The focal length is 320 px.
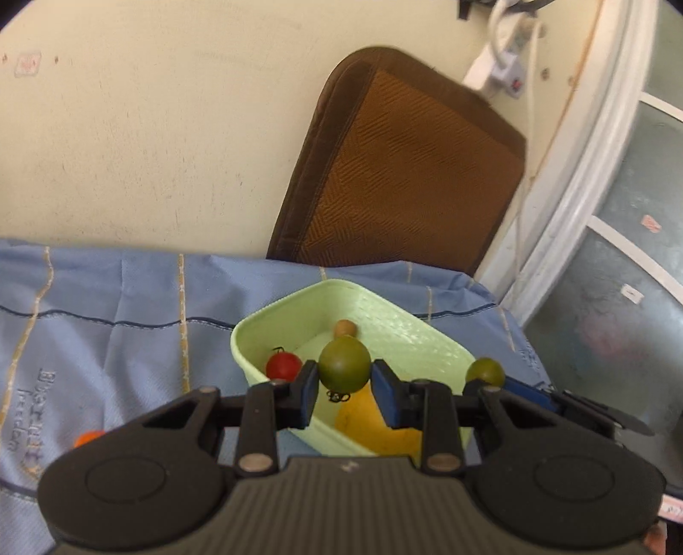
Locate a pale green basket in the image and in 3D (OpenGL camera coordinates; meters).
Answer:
[410,329], at (0.061, -0.035, -0.314)

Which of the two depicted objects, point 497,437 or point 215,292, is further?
point 215,292

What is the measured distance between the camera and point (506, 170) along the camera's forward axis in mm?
432

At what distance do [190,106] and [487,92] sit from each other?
341 millimetres

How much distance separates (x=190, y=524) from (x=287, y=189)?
0.32m

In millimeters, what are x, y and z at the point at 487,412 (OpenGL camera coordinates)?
(40, -34, -82)

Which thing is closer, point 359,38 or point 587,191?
point 359,38

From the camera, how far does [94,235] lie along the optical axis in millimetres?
258

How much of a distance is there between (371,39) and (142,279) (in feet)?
1.13

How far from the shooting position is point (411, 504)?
47 millimetres

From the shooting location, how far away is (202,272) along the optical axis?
31.6cm

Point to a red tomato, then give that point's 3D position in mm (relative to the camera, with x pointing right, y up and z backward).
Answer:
(284, 366), at (-48, -53, -227)

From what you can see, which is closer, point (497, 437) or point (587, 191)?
point (497, 437)

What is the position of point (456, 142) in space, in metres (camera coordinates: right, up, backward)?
(0.136, 0.192, -0.356)

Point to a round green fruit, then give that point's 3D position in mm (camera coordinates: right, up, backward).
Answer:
(345, 363), at (-2, -32, -143)

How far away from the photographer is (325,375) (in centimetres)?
14.3

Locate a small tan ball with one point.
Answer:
(345,329)

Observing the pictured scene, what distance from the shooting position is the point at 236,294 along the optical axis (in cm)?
31.8

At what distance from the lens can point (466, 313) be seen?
492 millimetres

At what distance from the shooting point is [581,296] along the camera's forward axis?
45.4cm

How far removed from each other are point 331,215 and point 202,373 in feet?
0.73

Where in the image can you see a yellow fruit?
[376, 427]
